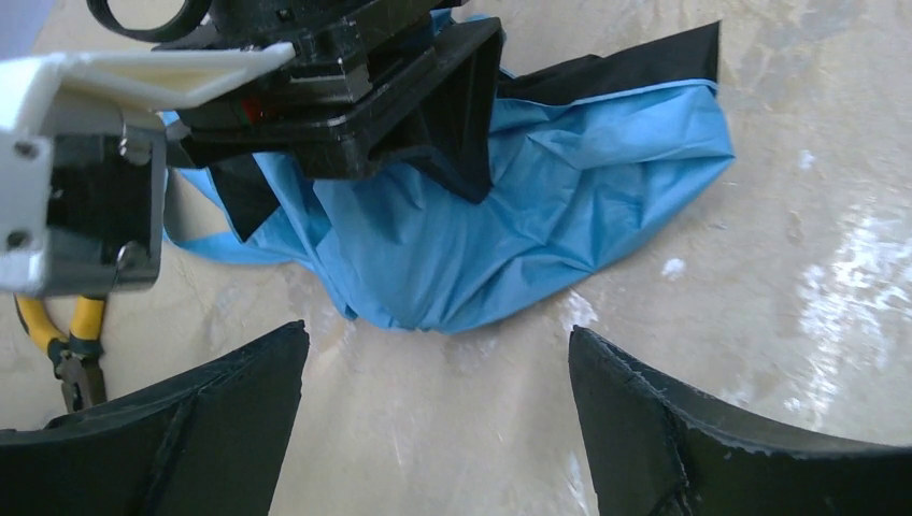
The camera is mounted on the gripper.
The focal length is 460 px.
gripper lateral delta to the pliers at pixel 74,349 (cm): left by 24.9
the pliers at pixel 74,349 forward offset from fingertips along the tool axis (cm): 7.8
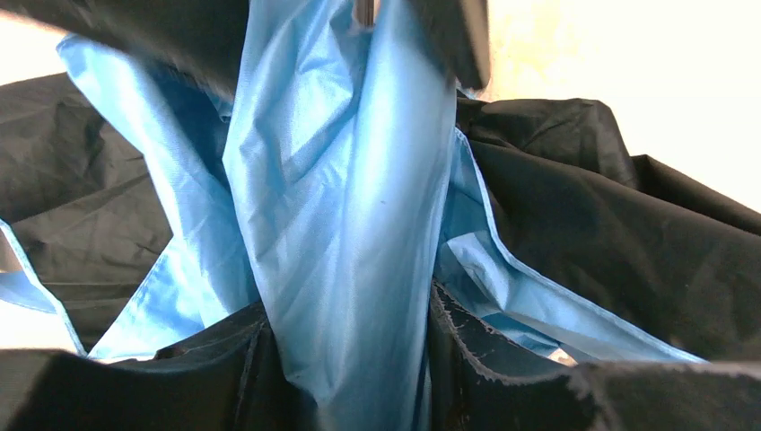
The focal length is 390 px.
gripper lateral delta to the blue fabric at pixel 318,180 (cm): left by 0.8
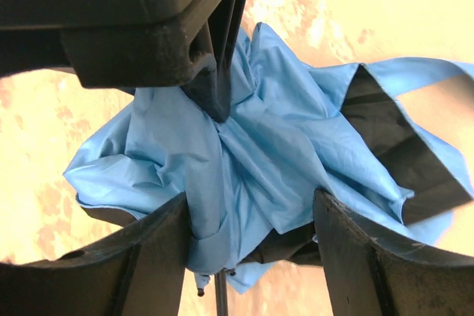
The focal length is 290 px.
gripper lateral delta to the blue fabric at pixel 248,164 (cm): left by 0.4
